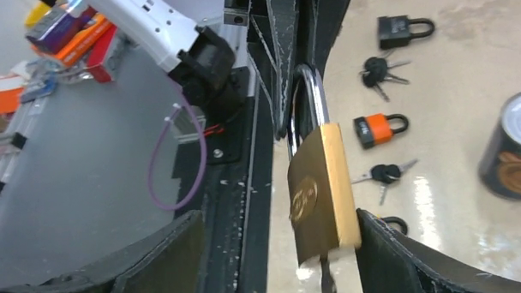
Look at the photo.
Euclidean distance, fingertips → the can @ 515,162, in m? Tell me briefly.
0.29 meters in a straight line.
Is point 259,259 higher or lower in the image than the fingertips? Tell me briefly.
Point 259,259 is lower in the image.
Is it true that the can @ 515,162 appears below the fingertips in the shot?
No.
